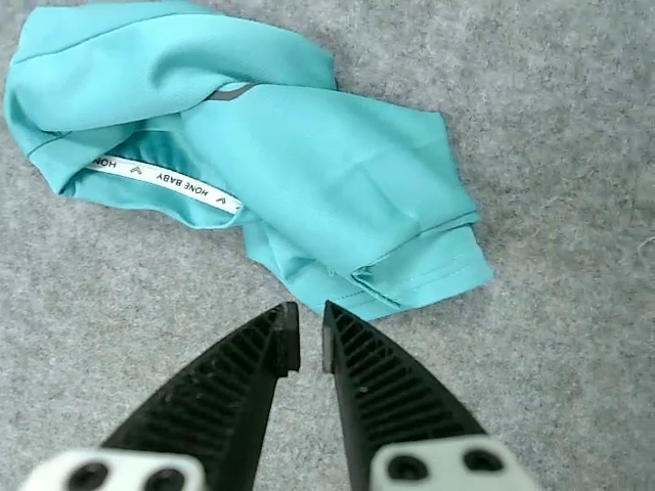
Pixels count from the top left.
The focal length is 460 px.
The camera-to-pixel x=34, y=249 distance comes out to 275mm.
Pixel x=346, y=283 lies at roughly 249mm from the camera.
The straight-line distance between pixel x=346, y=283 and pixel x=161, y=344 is 118mm.
